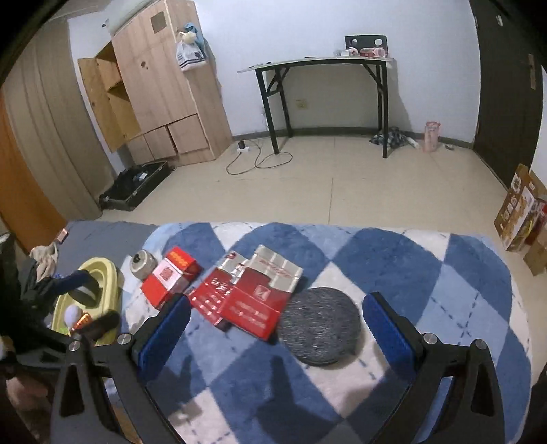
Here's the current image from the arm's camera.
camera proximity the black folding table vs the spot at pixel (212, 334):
The spot at pixel (212, 334).
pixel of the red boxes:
(251, 301)
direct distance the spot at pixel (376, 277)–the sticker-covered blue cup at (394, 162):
Not in the image.
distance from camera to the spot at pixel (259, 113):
171 cm.
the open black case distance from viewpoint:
150 cm.
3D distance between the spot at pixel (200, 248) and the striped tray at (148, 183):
Not visible.
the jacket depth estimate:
Not visible.
